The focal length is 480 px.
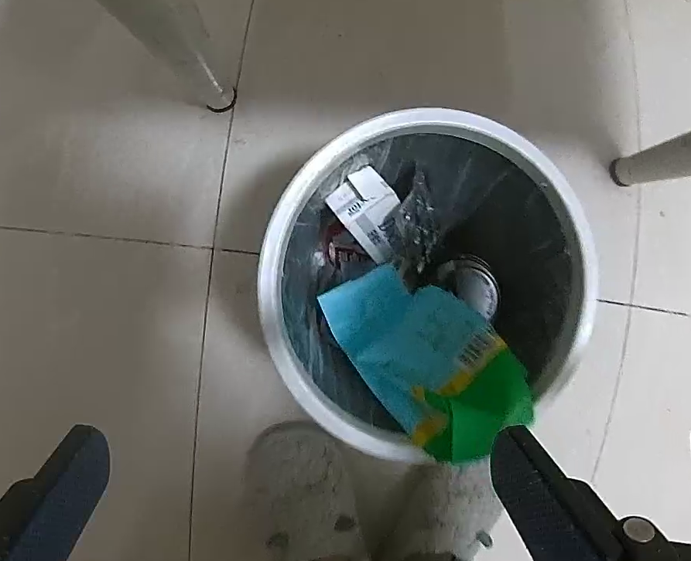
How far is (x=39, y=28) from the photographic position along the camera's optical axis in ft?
1.542

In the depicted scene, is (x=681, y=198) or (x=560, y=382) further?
(x=681, y=198)

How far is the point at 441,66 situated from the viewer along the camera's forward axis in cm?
50.1

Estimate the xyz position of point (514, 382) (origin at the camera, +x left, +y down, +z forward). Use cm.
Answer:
(-11.6, 6.8, 30.4)

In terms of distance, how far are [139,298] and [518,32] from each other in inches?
22.10

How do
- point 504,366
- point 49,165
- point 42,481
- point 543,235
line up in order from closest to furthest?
point 42,481 → point 504,366 → point 543,235 → point 49,165

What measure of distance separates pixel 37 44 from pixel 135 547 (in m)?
0.689

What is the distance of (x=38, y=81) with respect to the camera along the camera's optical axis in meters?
0.476

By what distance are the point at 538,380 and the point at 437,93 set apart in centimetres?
32.9

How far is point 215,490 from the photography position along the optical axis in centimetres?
52.5

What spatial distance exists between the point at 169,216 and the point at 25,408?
1.065 ft

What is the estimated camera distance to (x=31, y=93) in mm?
477

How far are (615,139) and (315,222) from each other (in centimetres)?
42.2

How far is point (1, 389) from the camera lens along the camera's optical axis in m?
0.499

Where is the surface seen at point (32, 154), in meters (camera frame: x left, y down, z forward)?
(0.385, -0.162, 0.482)

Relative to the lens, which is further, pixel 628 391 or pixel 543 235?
pixel 628 391

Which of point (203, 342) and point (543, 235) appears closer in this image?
point (543, 235)

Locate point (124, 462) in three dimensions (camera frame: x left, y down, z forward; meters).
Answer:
(0.271, 0.228, 0.514)

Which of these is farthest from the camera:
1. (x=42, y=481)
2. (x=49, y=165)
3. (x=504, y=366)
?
(x=49, y=165)

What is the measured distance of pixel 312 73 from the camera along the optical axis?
1.621 ft

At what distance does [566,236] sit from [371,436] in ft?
0.678

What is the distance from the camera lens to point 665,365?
0.522 m

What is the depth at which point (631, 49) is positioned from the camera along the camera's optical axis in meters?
0.513
